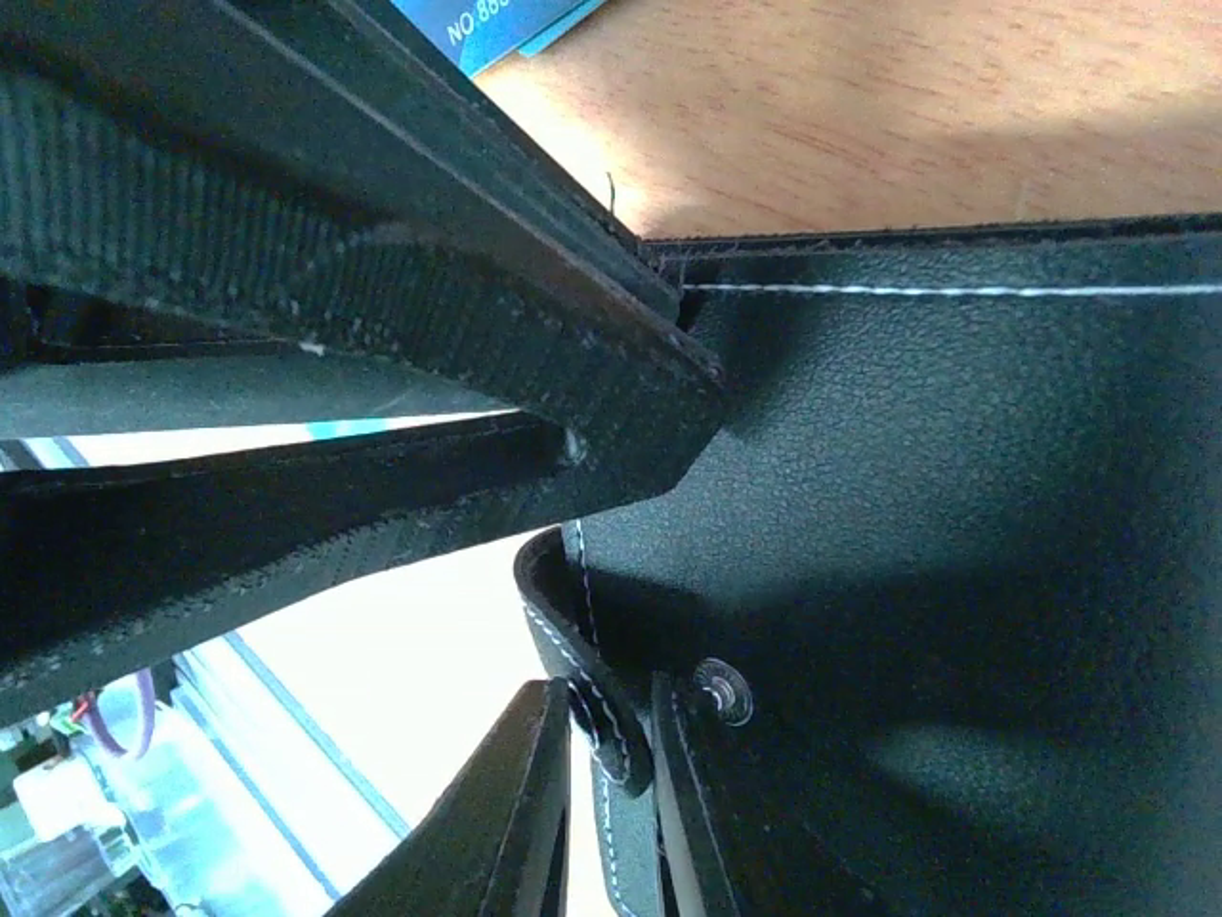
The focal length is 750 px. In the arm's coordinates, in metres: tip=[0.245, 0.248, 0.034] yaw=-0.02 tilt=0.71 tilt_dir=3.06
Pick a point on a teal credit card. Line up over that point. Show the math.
Teal credit card: pixel (472, 33)
Going straight down, the gripper lands at: (610, 719)
Error right in the image ≈ -0.044 m
Error up in the image ≈ 0.082 m
Image right, in the arm's axes = (cos(yaw), sin(yaw)) = (cos(-0.02), sin(-0.02)) = (1.000, -0.020)
Image up, in the arm's axes = (-sin(yaw), cos(yaw)) = (0.020, 1.000)
Move = error right × image right + error up × image up = -0.044 × (1.000, -0.020) + 0.082 × (0.020, 1.000) = (-0.042, 0.083) m
Target = tip + move = (0.245, 0.248) + (-0.042, 0.083) = (0.203, 0.331) m
Length of the move = √((-0.042)² + 0.083²) = 0.093 m
Lined up before the move (within 0.02 m)? 0.093 ≥ 0.02, so no
